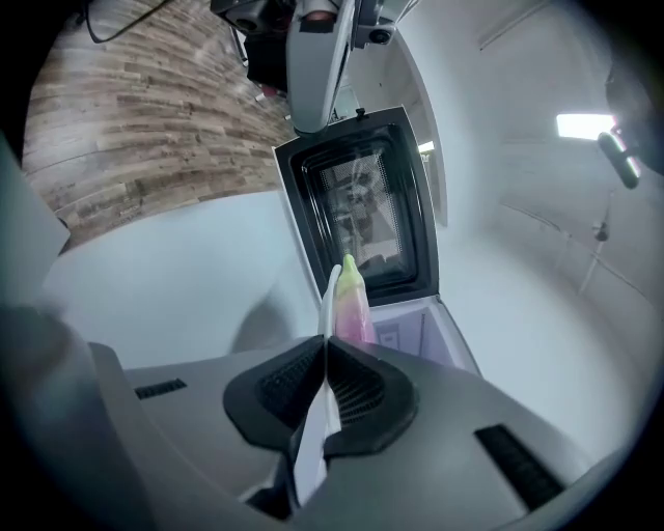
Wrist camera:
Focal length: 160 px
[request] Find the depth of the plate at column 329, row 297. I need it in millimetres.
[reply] 142
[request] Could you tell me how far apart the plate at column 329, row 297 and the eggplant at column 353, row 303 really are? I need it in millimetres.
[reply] 23
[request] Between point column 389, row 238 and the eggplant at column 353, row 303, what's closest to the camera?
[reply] eggplant at column 353, row 303
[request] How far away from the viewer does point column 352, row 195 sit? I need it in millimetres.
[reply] 263
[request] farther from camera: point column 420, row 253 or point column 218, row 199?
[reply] point column 420, row 253
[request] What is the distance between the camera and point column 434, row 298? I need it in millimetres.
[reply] 273
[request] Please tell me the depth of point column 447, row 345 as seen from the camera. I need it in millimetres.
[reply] 188
